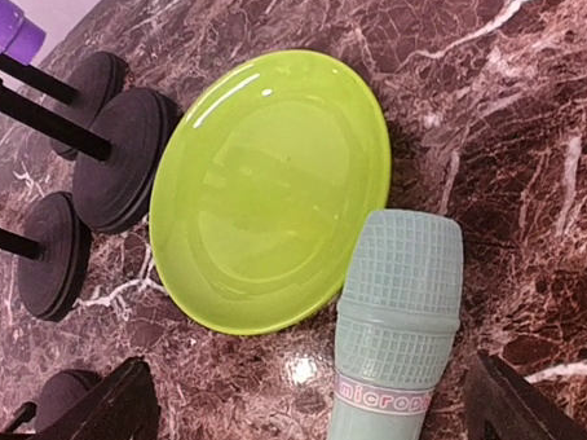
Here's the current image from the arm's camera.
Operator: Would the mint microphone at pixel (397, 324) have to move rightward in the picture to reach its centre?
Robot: No.
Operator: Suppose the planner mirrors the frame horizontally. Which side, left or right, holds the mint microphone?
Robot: Left.
